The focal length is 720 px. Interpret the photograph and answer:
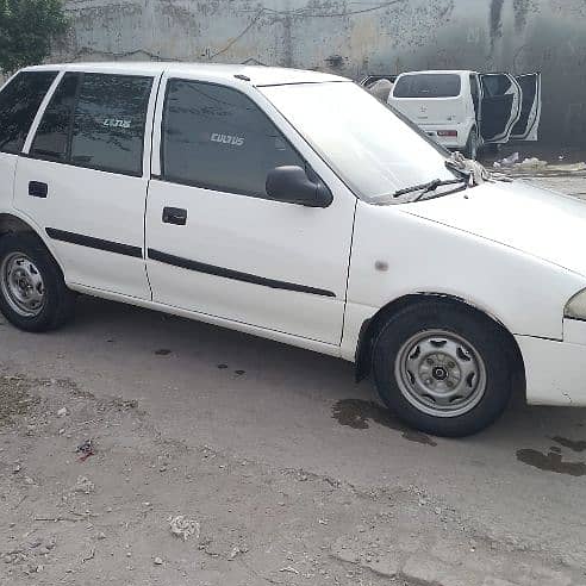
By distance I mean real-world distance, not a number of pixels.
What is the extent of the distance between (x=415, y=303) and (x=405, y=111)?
35.9 feet

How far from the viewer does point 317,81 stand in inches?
174

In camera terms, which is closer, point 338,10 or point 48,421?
point 48,421

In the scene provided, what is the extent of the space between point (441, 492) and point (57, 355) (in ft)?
8.85

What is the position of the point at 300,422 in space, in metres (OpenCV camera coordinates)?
(0.04, 0.69, 3.77)

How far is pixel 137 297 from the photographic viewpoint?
438 centimetres

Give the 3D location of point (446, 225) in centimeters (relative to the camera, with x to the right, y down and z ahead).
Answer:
(73, -32, 340)

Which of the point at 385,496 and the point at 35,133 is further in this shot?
the point at 35,133

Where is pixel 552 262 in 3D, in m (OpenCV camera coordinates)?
(1.16, -0.14, 3.19)

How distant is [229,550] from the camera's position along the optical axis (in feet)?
9.10

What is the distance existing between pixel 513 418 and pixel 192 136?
234 cm

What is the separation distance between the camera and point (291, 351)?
469cm

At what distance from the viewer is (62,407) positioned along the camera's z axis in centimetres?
395

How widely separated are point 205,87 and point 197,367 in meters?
1.66

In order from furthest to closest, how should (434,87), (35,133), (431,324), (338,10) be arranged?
1. (338,10)
2. (434,87)
3. (35,133)
4. (431,324)

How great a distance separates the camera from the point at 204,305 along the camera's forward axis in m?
4.11

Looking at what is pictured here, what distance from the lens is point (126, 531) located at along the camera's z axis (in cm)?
290

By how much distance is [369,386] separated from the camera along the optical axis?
4179mm

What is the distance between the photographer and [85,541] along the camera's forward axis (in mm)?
2837

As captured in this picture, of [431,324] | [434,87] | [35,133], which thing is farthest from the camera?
[434,87]

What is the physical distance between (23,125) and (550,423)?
374 cm

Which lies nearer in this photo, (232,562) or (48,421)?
(232,562)

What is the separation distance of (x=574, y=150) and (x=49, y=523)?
1618 centimetres
